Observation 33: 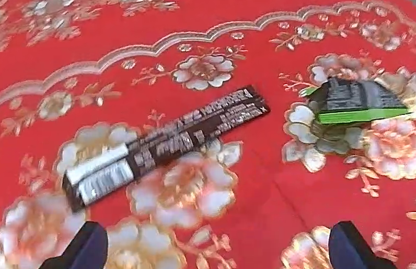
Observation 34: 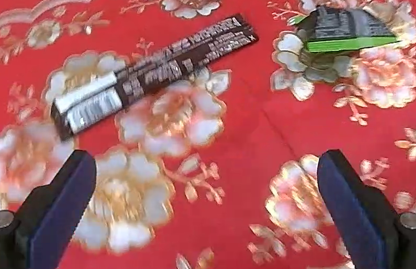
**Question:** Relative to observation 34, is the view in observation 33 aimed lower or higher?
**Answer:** Higher

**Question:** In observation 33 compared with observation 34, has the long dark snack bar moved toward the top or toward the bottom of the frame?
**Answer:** Toward the bottom

